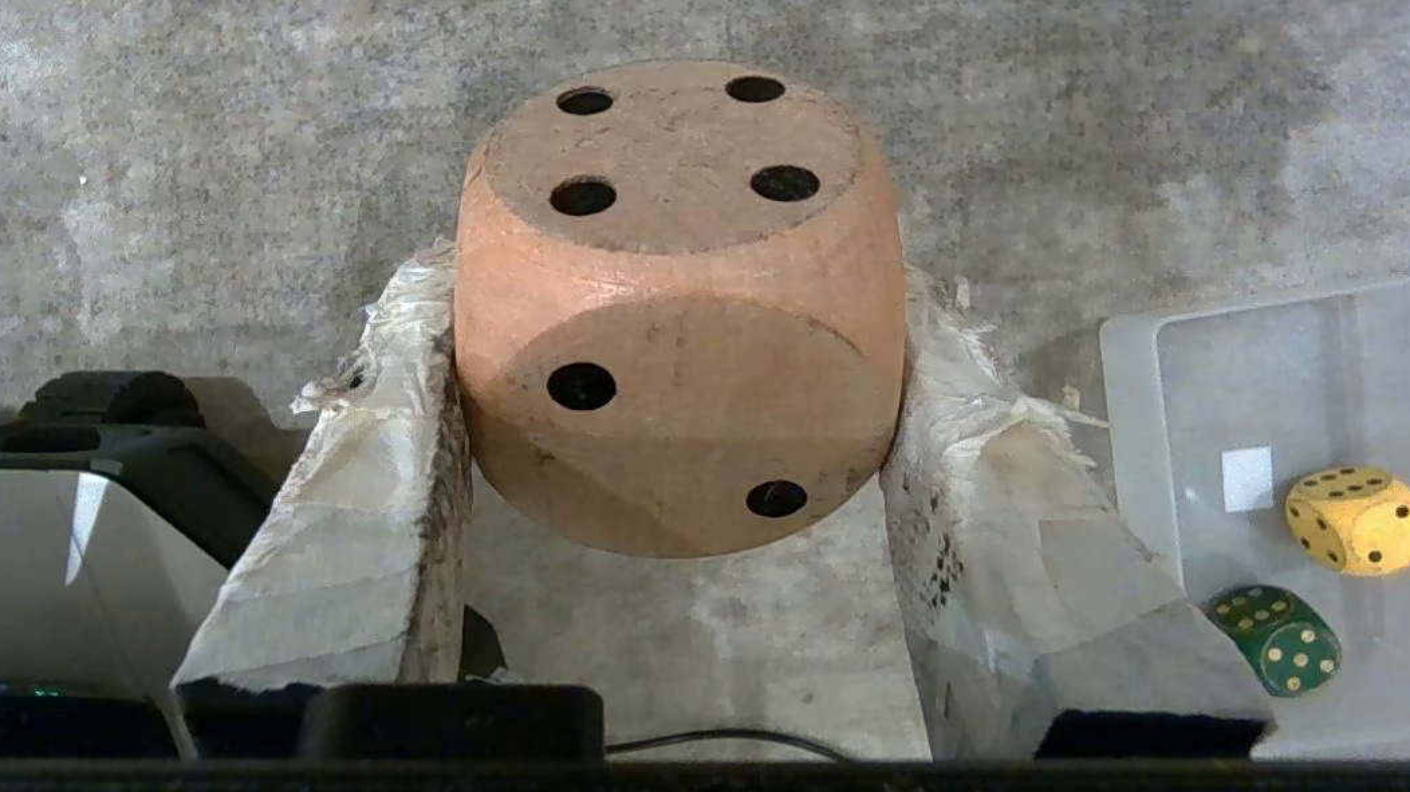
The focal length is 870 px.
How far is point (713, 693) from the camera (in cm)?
61.4
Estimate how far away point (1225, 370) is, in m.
0.56
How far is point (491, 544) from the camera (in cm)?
61.2
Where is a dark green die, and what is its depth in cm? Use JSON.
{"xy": [1277, 639], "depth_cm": 52.8}
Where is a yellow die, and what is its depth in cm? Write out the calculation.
Pixel: (1355, 519)
Edges: (1357, 467), (1357, 576)
Apparent size = 576 - 467 = 109 px
Real size: about 6.8 cm
Depth = focal length * real size / apparent size = 870 * 6.8 / 109 = 54.3 cm
